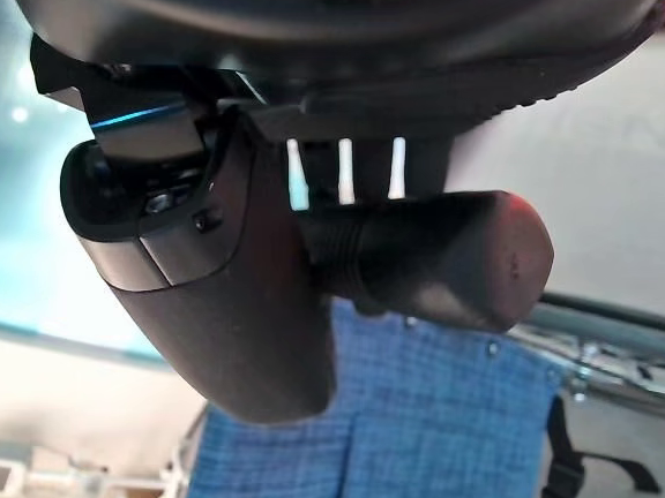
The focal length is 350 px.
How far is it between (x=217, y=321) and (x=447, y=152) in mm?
91

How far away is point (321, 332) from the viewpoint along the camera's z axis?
0.087 meters

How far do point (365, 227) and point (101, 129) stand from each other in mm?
59

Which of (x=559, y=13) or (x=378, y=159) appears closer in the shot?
(x=559, y=13)

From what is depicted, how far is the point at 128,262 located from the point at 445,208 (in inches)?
2.61

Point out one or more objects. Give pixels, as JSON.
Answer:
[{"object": "matching black rubber handle", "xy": [441, 255]}]

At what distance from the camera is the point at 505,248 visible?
0.072 m

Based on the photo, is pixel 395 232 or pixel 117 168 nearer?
pixel 117 168

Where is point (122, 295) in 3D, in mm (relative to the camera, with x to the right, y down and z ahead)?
(-39, 9, 64)

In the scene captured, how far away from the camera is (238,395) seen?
8.0 cm

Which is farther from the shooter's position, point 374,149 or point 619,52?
point 374,149

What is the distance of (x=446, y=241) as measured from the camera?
7.4 cm

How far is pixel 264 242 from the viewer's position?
6.7cm

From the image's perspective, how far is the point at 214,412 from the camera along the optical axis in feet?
0.553

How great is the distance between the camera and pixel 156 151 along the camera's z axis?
55 mm

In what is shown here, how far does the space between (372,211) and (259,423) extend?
6.2 cm

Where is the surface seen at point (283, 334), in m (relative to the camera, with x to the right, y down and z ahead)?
(-0.011, 0.018, 0.075)

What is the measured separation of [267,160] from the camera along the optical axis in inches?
2.68
